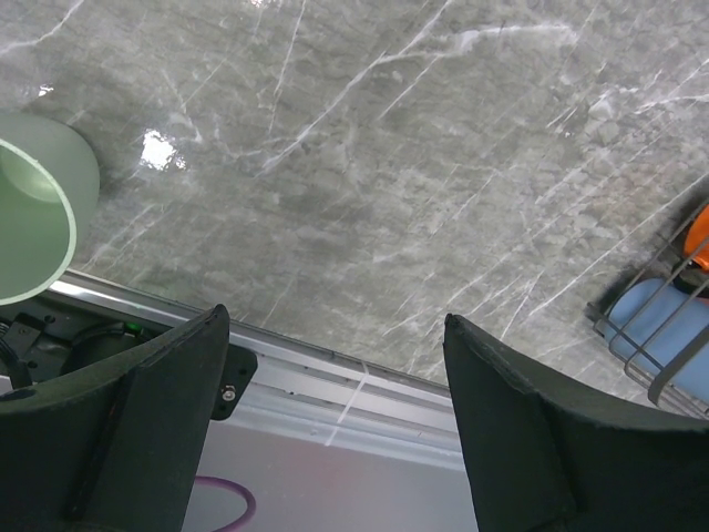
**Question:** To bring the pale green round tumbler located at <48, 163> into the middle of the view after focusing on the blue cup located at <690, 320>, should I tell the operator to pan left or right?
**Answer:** left

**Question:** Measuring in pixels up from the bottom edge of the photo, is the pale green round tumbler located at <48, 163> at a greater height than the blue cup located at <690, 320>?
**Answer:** yes

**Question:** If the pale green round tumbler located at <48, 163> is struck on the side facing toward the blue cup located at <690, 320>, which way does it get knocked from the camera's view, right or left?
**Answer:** left

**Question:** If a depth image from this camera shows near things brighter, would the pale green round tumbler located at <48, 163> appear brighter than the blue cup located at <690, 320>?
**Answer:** yes

